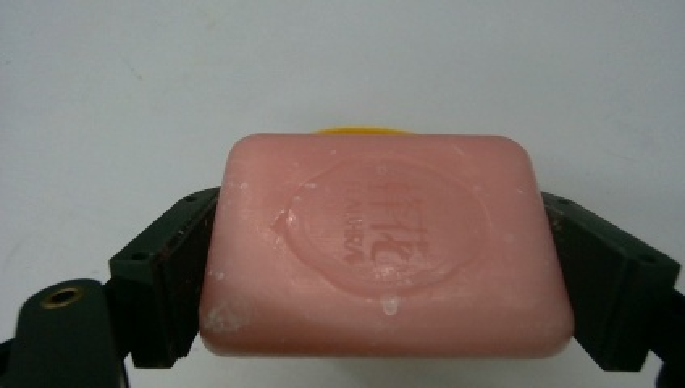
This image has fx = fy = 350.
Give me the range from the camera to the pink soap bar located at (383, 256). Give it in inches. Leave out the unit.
2.8

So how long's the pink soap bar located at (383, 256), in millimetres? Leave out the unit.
73

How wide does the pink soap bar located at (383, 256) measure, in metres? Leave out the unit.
0.048

